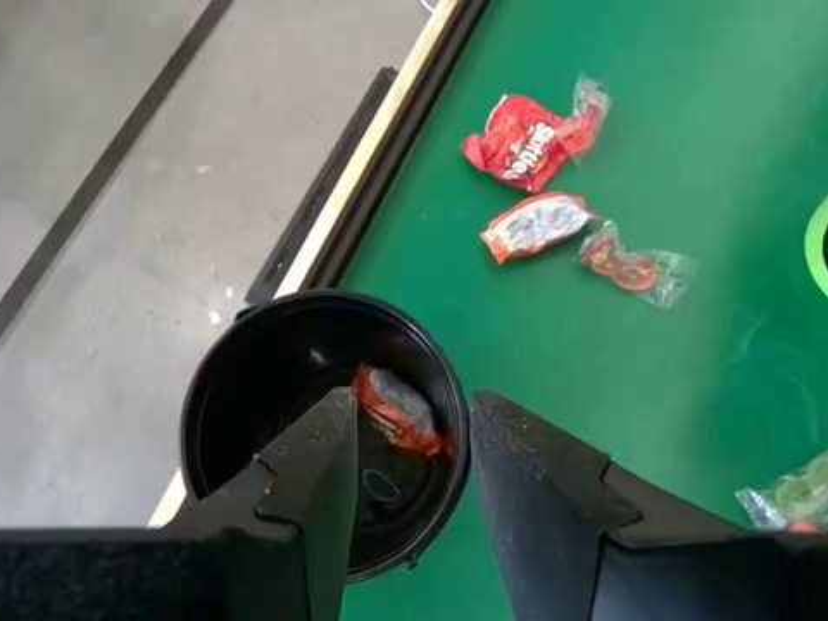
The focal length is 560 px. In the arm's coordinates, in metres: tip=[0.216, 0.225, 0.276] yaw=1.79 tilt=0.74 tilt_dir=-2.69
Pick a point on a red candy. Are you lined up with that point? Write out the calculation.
Red candy: at (520, 152)
Going straight down, the gripper lands at: (472, 495)
Error right in the picture: about 0.053 m
Error up in the picture: about 0.245 m
Picture right, in the arm's axes = (cos(yaw), sin(yaw)) = (cos(1.79), sin(1.79)) = (-0.217, 0.976)
Picture up, in the arm's axes = (-sin(yaw), cos(yaw)) = (-0.976, -0.217)
Move = error right * picture right + error up * picture up = 0.053 * (-0.217, 0.976) + 0.245 * (-0.976, -0.217) = (-0.251, -0.001) m
New position = tip + move = (0.216, 0.225) + (-0.251, -0.001) = (-0.035, 0.224) m
Length of the move = sqrt((-0.251)^2 + (-0.001)^2) = 0.251 m
Lined up (within 0.02 m)? 0.251 >= 0.02, so no
